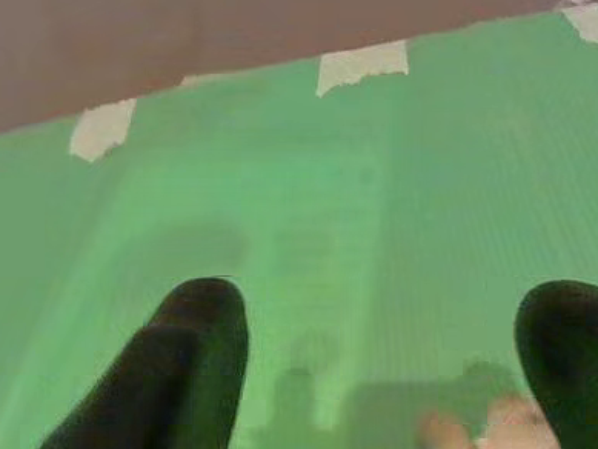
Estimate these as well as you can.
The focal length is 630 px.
- Find the distance between the surface at [145, 245] and the camera. (in mm) Roughly is fine.
- 263 millimetres
- Depth of the surface at [440, 305] from the viewer (mm)? Roughly is fine.
- 198 millimetres
- Can you see whether the surface at [234, 303] or the surface at [469, 368] is farther from the camera?
- The surface at [469, 368]
